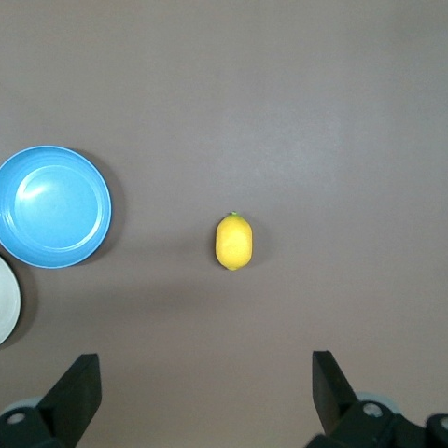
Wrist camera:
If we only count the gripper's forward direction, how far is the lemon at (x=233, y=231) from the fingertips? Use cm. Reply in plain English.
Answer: Along the gripper's pointing direction, the lemon at (x=233, y=231) lies ahead of the fingertips by 39.8 cm.
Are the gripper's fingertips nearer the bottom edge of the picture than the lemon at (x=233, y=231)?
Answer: Yes.
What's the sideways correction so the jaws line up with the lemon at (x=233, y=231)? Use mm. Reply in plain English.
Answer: Relative to the jaws, the side-to-side position of the lemon at (x=233, y=231) is 19 mm right.
